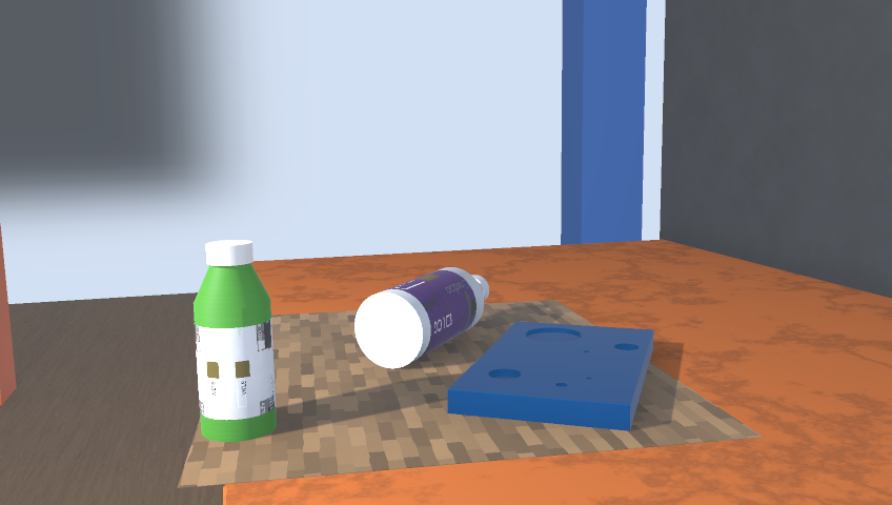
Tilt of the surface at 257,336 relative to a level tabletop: 90°
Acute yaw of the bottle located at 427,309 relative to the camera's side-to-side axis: 65°
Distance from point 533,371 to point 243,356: 216mm
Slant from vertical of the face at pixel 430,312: 24°
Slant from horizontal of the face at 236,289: 65°
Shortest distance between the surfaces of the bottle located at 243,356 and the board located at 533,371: 119mm
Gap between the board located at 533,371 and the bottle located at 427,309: 36mm
